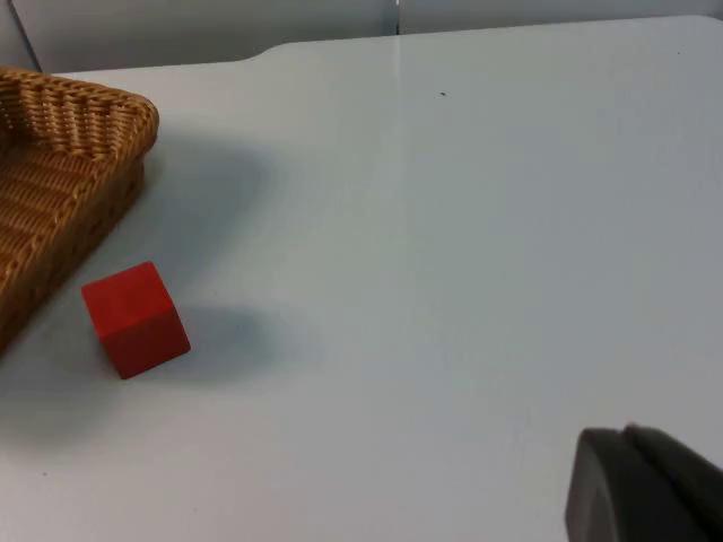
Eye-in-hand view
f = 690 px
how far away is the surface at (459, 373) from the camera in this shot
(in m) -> Depth: 0.462m.
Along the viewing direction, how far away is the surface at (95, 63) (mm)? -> Depth: 792mm.
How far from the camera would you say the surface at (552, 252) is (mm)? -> 531mm, roughly.
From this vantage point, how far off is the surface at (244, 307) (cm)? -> The depth is 50.6cm.
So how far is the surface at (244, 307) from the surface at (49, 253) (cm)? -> The distance is about 13.6cm.
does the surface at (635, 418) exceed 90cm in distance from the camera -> No.
